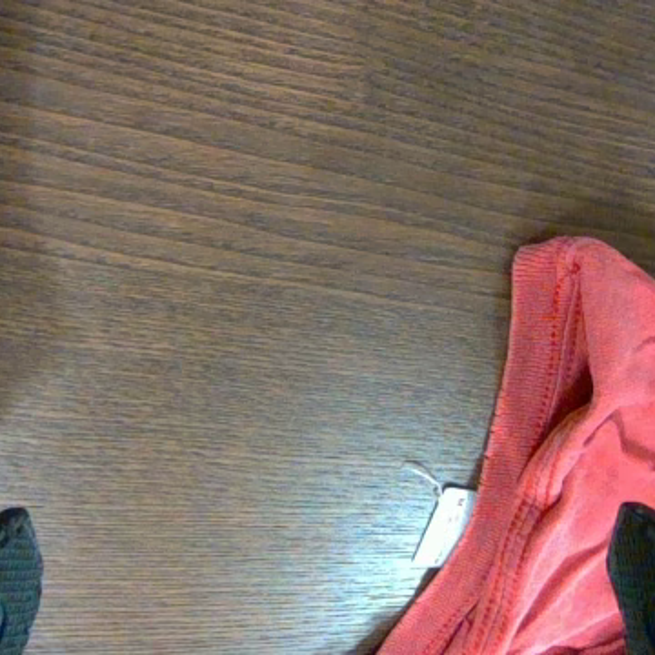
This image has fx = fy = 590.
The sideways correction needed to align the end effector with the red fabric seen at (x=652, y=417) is 107 millimeters right.
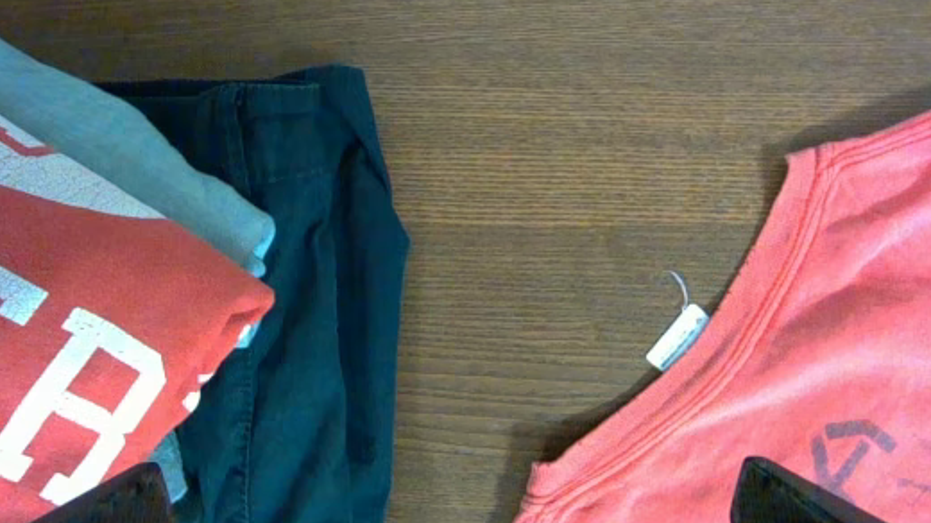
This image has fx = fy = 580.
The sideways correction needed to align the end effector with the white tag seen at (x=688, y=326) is 101 millimeters right.
